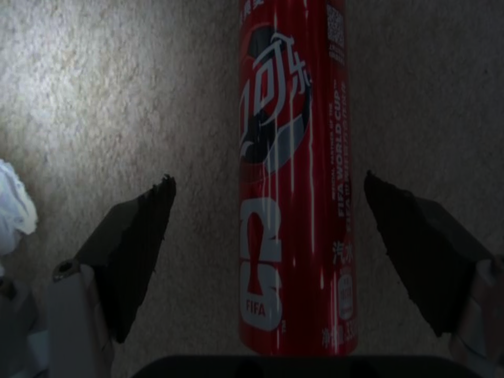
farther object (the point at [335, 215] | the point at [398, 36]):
the point at [398, 36]
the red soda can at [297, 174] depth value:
0.11 m
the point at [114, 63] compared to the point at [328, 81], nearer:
the point at [328, 81]
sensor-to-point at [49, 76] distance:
0.18 m
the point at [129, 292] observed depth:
0.08 m
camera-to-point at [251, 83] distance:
0.12 m
